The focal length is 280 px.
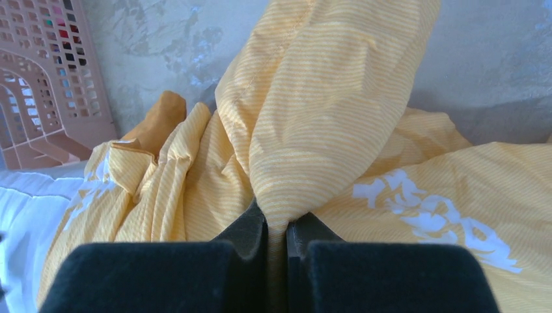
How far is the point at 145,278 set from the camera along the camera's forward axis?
3.2 cm

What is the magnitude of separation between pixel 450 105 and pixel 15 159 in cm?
85.6

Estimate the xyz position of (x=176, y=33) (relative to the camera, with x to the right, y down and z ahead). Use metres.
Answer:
(-0.164, -0.199, 0.437)

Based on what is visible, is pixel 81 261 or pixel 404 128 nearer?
pixel 81 261

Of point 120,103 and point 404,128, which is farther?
point 120,103

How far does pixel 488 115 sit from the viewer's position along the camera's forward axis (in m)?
0.266

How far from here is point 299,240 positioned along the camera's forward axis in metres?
0.078

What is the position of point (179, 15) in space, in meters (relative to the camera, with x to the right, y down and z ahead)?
(-0.154, -0.220, 0.426)

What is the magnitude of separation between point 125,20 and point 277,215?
0.543 m

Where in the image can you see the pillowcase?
[325, 98]

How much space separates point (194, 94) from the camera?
17.40 inches

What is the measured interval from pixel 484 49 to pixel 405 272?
308mm

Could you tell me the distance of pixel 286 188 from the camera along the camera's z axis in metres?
0.104

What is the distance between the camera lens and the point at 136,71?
1.640 feet

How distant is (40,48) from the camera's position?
0.476 metres

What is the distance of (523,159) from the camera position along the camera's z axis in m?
0.204

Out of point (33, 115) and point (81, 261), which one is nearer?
point (81, 261)

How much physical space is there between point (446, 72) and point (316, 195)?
24.7 cm
